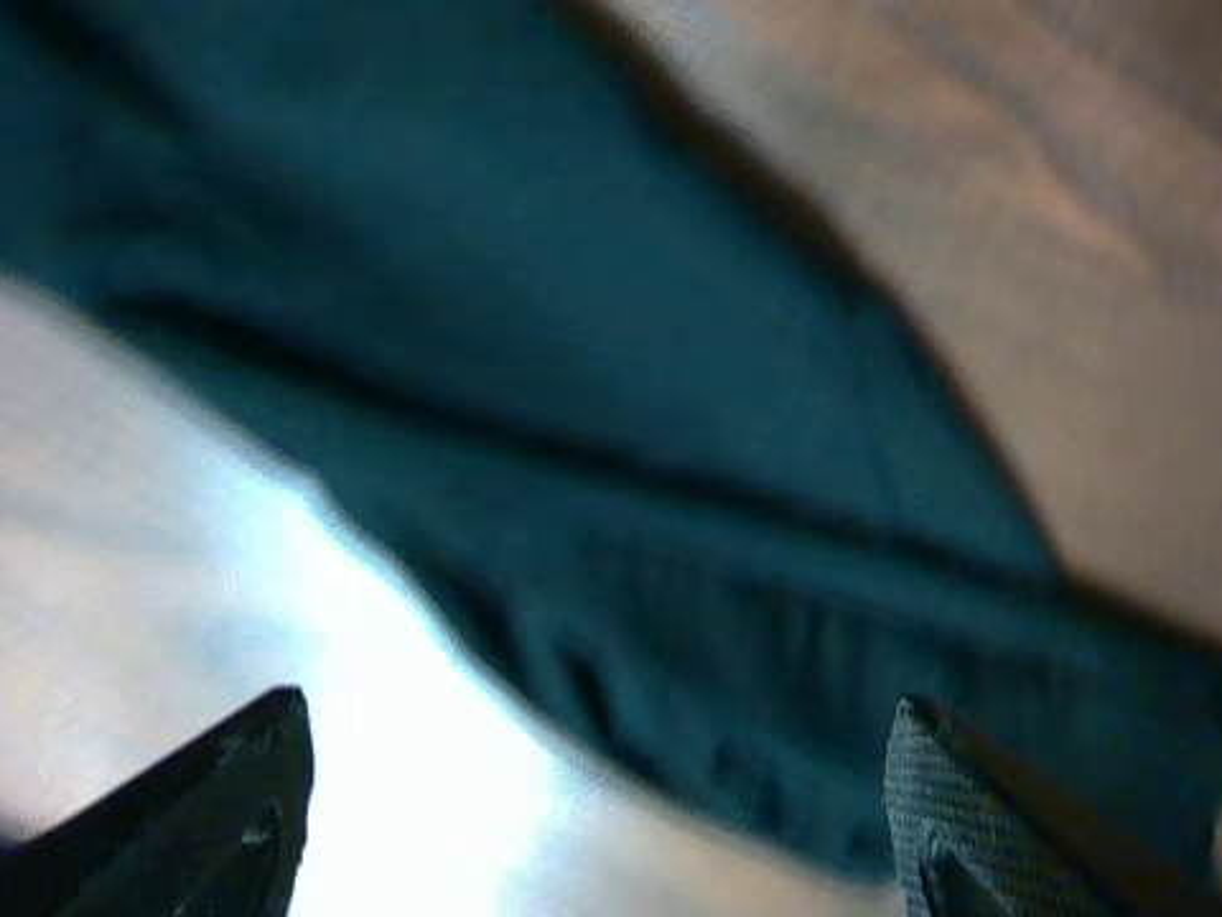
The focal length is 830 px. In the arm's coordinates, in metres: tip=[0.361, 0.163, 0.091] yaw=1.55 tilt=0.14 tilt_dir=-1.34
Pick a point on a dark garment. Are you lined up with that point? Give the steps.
Dark garment: at (362, 194)
Where the gripper would land: (665, 408)
Offset right in the picture ≈ -0.065 m
Offset up in the picture ≈ 0.045 m
Picture right, in the arm's axes = (cos(yaw), sin(yaw)) = (cos(1.55), sin(1.55)) = (0.021, 1.000)
Picture up, in the arm's axes = (-sin(yaw), cos(yaw)) = (-1.000, 0.021)
Move = offset right × picture right + offset up × picture up = -0.065 × (0.021, 1.000) + 0.045 × (-1.000, 0.021) = (-0.046, -0.064) m
New position = tip + move = (0.361, 0.163) + (-0.046, -0.064) = (0.315, 0.099) m
Length of the move = √((-0.046)² + (-0.064)²) = 0.079 m
Lined up (within 0.02 m)? 0.079 ≥ 0.02, so no
